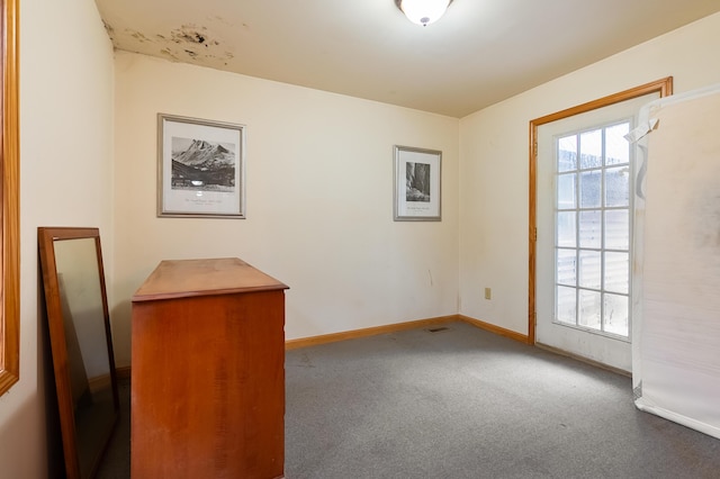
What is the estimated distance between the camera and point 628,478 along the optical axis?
1355 millimetres

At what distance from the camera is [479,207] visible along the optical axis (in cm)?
349

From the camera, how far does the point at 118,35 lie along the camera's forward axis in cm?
212

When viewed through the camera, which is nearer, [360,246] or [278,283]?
[278,283]

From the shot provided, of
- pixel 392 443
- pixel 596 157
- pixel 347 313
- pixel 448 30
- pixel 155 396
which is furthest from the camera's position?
pixel 347 313

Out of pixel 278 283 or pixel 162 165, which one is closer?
pixel 278 283

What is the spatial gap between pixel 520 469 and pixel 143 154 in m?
2.93

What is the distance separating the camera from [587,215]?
256cm

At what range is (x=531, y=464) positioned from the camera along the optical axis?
1.44m

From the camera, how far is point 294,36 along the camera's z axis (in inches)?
84.3

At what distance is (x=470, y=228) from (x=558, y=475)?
8.23ft

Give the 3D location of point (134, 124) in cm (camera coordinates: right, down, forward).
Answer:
(-161, -82, 235)

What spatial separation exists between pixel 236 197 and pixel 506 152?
252 cm

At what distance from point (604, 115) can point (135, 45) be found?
3.37 metres

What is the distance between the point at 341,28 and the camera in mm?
2055

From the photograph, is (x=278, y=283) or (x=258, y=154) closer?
(x=278, y=283)

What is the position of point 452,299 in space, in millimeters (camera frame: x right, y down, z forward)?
(1044, 677, 3701)

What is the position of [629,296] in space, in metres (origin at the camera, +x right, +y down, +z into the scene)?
(1.89, 0.40, 2.30)

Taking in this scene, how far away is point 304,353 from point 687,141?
2.84 metres

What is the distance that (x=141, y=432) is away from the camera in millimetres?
1047

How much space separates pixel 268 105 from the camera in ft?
9.06

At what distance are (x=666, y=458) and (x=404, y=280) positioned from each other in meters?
2.21

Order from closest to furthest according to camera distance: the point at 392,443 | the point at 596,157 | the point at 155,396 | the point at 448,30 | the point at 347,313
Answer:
the point at 155,396
the point at 392,443
the point at 448,30
the point at 596,157
the point at 347,313
